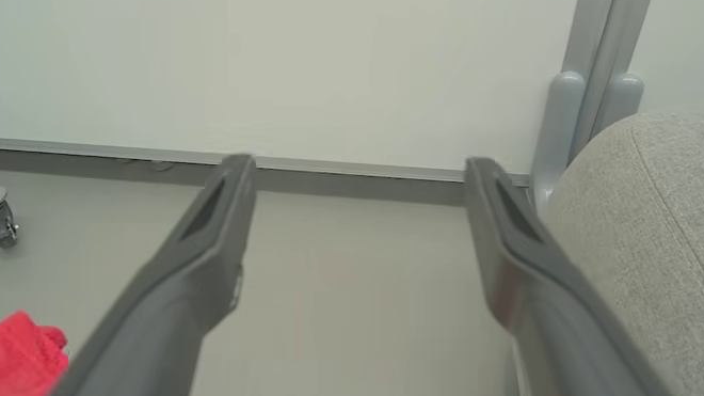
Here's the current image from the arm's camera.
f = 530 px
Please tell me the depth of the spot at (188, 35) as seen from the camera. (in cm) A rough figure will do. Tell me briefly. Estimated at 64 centimetres.
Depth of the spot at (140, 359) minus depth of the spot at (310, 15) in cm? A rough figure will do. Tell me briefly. Just about -54 centimetres.
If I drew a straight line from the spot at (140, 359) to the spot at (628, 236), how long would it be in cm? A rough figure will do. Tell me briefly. About 30 centimetres apart.
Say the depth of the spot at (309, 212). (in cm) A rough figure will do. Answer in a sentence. Its depth is about 78 centimetres.
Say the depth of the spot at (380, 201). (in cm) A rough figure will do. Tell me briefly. Close to 80 centimetres.
